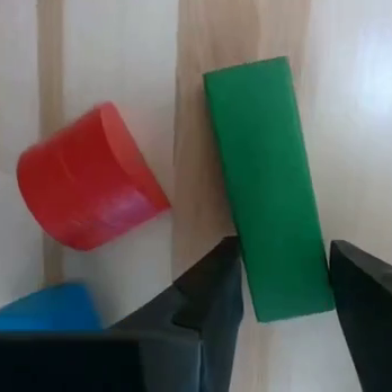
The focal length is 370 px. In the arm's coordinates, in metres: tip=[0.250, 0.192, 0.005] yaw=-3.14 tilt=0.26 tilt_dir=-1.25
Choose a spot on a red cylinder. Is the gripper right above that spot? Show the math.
Red cylinder: pixel (89, 175)
Where the gripper would land: (286, 253)
Offset right in the picture: about -0.055 m
Offset up in the picture: about 0.023 m
Picture right, in the arm's axes = (cos(yaw), sin(yaw)) = (cos(-3.14), sin(-3.14)) = (-1.000, -0.002)
Picture up, in the arm's axes = (-sin(yaw), cos(yaw)) = (0.002, -1.000)
Move = offset right * picture right + offset up * picture up = -0.055 * (-1.000, -0.002) + 0.023 * (0.002, -1.000) = (0.055, -0.023) m
Goal = tip + move = (0.250, 0.192) + (0.055, -0.023) = (0.305, 0.169) m
Length of the move = sqrt(0.055^2 + (-0.023)^2) = 0.060 m
Lined up (within 0.02 m)? 0.060 >= 0.02, so no
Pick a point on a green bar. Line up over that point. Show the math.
Green bar: pixel (264, 183)
Where the gripper would land: (286, 253)
Offset right in the picture: about -0.007 m
Offset up in the picture: about 0.021 m
Picture right, in the arm's axes = (cos(yaw), sin(yaw)) = (cos(-3.14), sin(-3.14)) = (-1.000, -0.002)
Picture up, in the arm's axes = (-sin(yaw), cos(yaw)) = (0.002, -1.000)
Move = offset right * picture right + offset up * picture up = -0.007 * (-1.000, -0.002) + 0.021 * (0.002, -1.000) = (0.007, -0.021) m
Goal = tip + move = (0.250, 0.192) + (0.007, -0.021) = (0.257, 0.171) m
Length of the move = sqrt(0.007^2 + (-0.021)^2) = 0.022 m
Lined up before moving (within 0.02 m)? 0.022 >= 0.02, so no
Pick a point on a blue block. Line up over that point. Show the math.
Blue block: pixel (44, 308)
Where the gripper would land: (286, 253)
Offset right in the picture: about -0.072 m
Offset up in the picture: about -0.017 m
Picture right, in the arm's axes = (cos(yaw), sin(yaw)) = (cos(-3.14), sin(-3.14)) = (-1.000, -0.002)
Picture up, in the arm's axes = (-sin(yaw), cos(yaw)) = (0.002, -1.000)
Move = offset right * picture right + offset up * picture up = -0.072 * (-1.000, -0.002) + (-0.017) * (0.002, -1.000) = (0.072, 0.017) m
Goal = tip + move = (0.250, 0.192) + (0.072, 0.017) = (0.322, 0.209) m
Length of the move = sqrt(0.072^2 + 0.017^2) = 0.074 m
Lined up before moving (within 0.02 m)? 0.074 >= 0.02, so no
